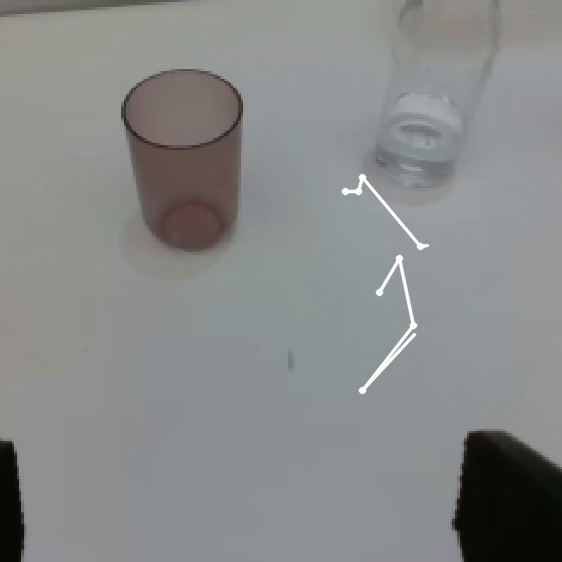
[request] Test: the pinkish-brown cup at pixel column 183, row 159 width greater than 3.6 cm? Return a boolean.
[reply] True
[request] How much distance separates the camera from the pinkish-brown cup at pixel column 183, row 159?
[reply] 40.7 cm
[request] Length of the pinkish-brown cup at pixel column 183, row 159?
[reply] 11.2 cm
